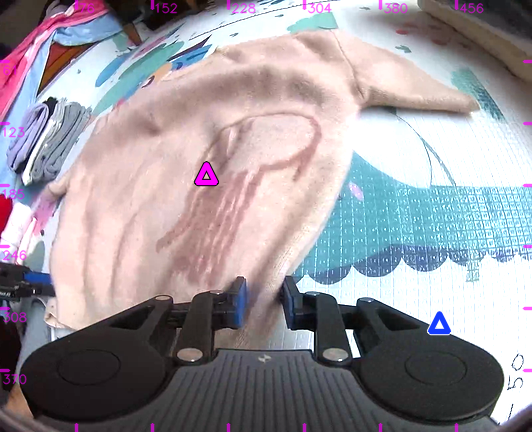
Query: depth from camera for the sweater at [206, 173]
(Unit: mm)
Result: about 227mm
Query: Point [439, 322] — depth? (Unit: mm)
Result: about 124mm
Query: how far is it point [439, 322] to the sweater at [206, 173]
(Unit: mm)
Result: about 229mm
